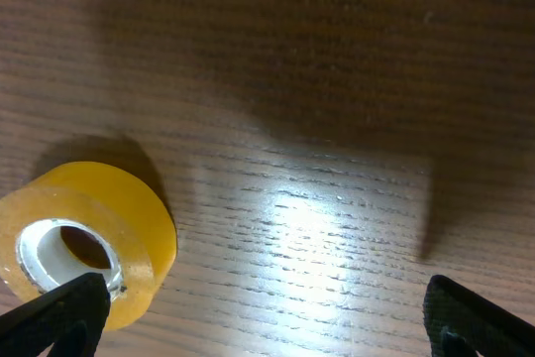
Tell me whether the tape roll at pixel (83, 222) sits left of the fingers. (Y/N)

Y.

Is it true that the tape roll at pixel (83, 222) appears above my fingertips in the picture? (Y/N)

Y.

